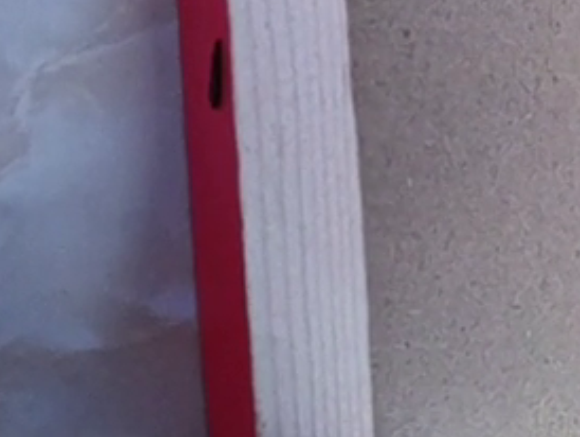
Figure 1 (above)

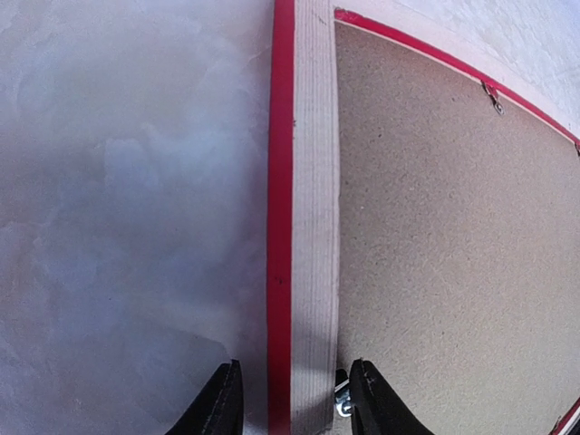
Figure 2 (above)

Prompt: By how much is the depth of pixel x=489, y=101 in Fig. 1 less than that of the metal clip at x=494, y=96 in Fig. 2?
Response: 2.8 cm.

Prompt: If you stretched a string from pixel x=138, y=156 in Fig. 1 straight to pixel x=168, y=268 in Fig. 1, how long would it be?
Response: Approximately 1.6 cm.

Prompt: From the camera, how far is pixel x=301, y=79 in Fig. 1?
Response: Approximately 9.4 cm.

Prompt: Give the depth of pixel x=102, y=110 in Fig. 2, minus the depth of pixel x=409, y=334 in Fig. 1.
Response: -3.4 cm.

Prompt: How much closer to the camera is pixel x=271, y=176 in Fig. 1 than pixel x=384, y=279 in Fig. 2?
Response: 2.3 cm.

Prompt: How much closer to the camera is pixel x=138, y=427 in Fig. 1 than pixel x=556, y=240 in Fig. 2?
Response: 7.6 cm.

